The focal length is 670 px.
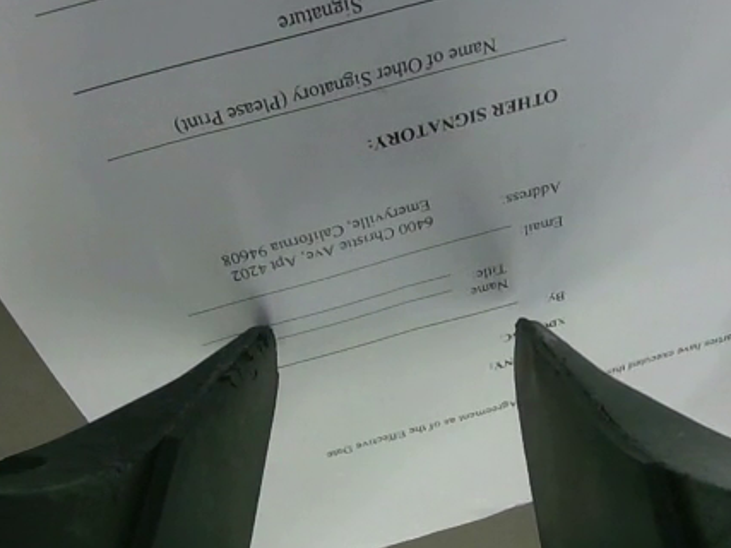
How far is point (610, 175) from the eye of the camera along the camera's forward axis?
140mm

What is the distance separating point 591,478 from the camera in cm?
9.0

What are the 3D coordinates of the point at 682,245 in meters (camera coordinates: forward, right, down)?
(0.157, 0.076, -0.007)

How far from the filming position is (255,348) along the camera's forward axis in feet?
0.43

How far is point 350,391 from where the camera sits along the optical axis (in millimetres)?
166

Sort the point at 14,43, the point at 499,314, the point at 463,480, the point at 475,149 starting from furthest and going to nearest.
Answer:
1. the point at 463,480
2. the point at 499,314
3. the point at 475,149
4. the point at 14,43

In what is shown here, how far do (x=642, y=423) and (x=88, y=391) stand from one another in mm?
117

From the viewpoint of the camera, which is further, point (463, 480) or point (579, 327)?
point (463, 480)

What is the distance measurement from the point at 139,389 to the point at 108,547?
0.09 metres

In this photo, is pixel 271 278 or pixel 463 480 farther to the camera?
pixel 463 480

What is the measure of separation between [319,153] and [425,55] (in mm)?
26

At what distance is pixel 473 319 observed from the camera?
159 millimetres

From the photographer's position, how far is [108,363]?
0.15 meters

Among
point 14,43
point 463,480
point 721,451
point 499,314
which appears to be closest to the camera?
point 721,451

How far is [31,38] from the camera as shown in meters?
0.10

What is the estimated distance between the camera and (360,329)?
15.6cm

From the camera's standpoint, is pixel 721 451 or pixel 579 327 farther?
pixel 579 327

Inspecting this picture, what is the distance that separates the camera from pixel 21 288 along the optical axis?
132 mm

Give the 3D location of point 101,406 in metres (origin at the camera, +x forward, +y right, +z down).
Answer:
(0.154, -0.060, 0.030)

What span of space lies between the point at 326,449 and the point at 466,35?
0.364 ft

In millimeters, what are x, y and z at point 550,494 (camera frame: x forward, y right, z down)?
(114, 32, 38)

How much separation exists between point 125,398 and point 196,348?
0.84 inches

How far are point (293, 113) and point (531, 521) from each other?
0.16 metres
